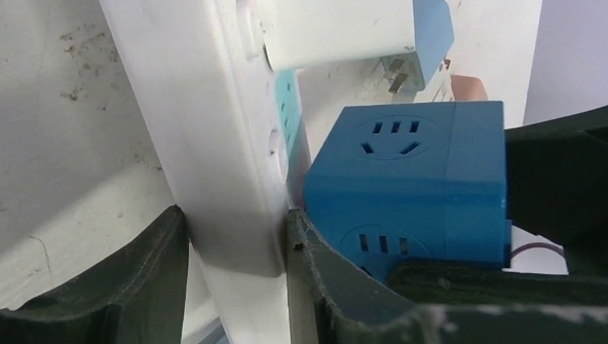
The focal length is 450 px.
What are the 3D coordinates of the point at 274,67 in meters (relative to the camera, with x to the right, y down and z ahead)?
(-0.008, -0.028, 0.120)

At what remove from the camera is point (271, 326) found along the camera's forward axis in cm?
15.9

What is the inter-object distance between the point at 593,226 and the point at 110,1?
0.196m

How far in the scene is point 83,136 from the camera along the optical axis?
0.484ft

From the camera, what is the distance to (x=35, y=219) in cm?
14.2

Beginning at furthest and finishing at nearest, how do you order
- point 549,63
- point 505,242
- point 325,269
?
point 549,63 > point 505,242 > point 325,269

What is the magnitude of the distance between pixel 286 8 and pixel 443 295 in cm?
9.0

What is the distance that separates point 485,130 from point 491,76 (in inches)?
13.47

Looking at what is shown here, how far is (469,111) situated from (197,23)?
0.108m

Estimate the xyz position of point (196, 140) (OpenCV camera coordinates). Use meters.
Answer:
(-0.028, -0.008, 0.113)

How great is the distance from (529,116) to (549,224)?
0.544 meters

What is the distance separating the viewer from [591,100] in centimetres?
62.1

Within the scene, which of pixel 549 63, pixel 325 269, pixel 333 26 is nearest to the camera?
pixel 325 269

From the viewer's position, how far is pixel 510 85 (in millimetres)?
519

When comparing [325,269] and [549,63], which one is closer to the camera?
[325,269]

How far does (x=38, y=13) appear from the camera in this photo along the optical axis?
0.410 ft

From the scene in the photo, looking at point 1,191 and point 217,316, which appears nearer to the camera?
point 1,191

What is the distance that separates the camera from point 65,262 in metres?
0.156

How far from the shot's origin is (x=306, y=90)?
0.781 ft

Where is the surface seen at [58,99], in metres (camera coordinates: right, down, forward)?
(-0.081, -0.024, 0.137)

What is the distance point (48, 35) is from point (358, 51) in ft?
0.311

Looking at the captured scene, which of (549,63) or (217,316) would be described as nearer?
(217,316)

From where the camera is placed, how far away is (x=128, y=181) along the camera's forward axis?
16.7cm
